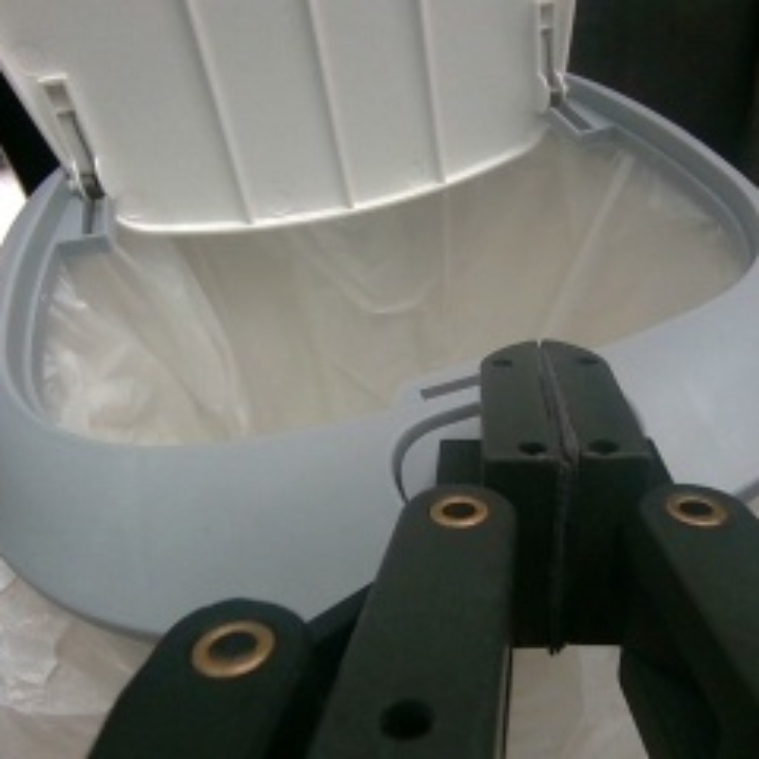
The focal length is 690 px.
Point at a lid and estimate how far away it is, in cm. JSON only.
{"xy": [235, 115], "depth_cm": 20.3}
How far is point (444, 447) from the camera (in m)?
0.10
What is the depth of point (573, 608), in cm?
8.4
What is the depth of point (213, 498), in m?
0.11
